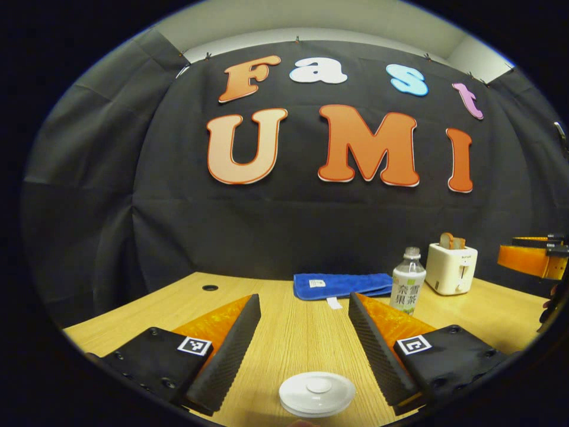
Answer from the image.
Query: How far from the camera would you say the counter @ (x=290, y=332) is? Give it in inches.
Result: About 13.1in.
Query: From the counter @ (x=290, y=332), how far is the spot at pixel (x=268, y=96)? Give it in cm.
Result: About 83.0cm.
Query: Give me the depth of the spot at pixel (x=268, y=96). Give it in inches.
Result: About 23.1in.
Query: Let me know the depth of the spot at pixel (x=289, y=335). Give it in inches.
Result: About 12.6in.
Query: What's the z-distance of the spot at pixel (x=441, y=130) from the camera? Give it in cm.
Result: About 45.4cm.
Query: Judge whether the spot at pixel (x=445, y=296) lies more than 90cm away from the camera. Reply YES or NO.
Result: NO.
